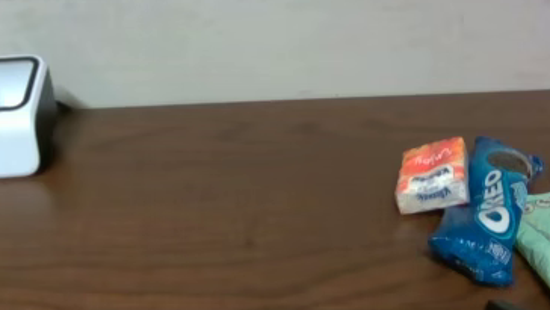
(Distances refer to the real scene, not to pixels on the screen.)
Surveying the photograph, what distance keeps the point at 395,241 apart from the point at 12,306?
0.934 ft

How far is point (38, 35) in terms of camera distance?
552 mm

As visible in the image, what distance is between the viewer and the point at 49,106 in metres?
0.505

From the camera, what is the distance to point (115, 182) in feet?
1.491

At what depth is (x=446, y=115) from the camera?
1.944ft

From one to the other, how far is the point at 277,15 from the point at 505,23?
269mm

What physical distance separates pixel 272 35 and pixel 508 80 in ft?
0.992

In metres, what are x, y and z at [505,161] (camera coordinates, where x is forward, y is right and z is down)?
(0.437, 0.192, 0.006)

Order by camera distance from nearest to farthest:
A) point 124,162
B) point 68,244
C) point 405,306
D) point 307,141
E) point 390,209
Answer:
point 405,306, point 68,244, point 390,209, point 124,162, point 307,141

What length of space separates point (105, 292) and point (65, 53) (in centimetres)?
34.8

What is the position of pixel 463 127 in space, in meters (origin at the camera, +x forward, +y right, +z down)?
(0.565, 0.204, -0.029)

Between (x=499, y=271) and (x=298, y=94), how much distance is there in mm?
346

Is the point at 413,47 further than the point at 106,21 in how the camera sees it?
Yes

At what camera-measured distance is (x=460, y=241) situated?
1.150 feet

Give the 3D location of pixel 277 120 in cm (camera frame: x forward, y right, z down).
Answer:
(57.7, 0.1, -4.0)

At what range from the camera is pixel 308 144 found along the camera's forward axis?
20.80 inches

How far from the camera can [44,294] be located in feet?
1.065

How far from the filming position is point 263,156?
504 millimetres

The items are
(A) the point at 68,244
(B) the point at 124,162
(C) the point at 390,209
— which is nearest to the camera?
(A) the point at 68,244

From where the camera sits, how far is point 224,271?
352 millimetres

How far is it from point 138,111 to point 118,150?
0.342 ft

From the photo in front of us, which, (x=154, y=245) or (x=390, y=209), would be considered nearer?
(x=154, y=245)

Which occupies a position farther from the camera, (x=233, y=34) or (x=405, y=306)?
(x=233, y=34)
